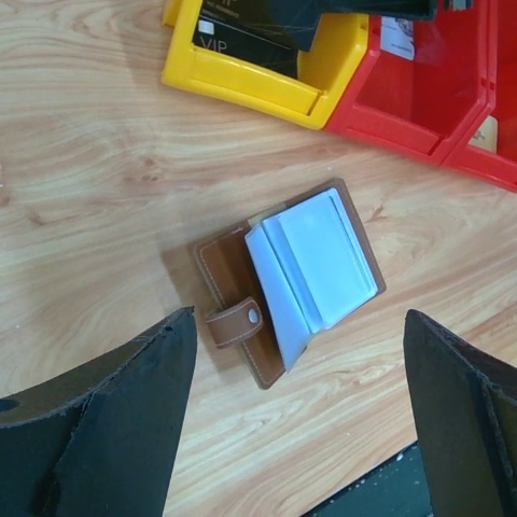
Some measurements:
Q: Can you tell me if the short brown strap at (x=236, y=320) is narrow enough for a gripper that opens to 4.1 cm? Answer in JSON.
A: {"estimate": true}
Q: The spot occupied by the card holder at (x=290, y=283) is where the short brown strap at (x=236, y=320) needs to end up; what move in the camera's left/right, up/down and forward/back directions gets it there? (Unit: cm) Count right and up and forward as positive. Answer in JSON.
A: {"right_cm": 3.0, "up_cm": 1.9, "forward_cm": 6.6}
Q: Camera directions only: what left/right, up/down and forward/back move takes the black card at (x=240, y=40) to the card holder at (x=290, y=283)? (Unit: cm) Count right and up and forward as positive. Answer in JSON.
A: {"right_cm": 3.7, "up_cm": -18.1, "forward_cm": 0.1}
